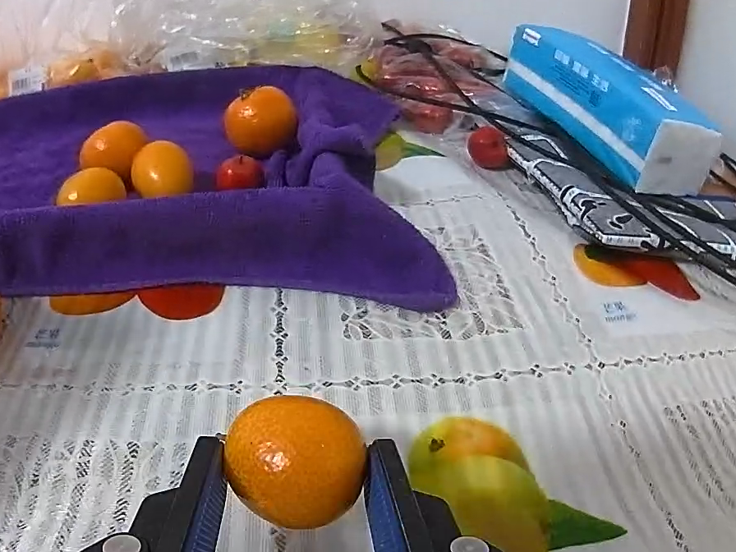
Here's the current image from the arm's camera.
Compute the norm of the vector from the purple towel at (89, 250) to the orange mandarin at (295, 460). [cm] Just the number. 14.4
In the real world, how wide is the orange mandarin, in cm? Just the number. 3.0
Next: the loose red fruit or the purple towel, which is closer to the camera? purple towel
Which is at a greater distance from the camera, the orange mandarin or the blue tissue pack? blue tissue pack
